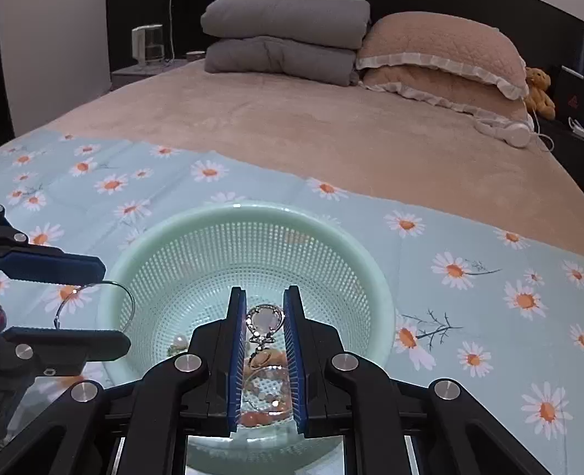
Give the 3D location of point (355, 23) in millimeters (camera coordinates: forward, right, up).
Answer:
(1011, 243, 745)

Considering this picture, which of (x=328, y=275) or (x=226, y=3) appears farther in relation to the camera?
(x=226, y=3)

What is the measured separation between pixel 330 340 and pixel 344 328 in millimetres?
194

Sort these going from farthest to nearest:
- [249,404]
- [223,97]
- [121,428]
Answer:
[223,97] > [249,404] > [121,428]

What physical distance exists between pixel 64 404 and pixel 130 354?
177 mm

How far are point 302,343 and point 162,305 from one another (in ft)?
0.746

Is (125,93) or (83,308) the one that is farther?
(125,93)

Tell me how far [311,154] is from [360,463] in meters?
0.581

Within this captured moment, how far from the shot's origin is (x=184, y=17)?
1.498 meters

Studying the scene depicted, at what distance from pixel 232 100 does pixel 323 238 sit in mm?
709

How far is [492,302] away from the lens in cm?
33.9

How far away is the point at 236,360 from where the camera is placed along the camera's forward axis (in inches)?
3.36

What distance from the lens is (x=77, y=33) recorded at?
146.6 cm

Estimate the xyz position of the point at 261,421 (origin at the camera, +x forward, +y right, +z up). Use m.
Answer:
(0.226, -0.019, -0.137)

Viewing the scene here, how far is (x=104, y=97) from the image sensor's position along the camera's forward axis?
2.866 ft

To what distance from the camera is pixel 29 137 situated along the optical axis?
2.066ft

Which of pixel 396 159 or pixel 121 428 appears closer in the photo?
pixel 121 428

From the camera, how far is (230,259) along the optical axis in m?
0.323

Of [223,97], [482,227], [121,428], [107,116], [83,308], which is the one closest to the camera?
[121,428]

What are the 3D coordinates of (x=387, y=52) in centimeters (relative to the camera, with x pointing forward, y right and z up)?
(105.7, 36.1, 65.3)

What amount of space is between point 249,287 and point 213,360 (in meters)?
0.243

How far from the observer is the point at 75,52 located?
151.5 cm

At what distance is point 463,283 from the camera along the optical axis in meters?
0.363
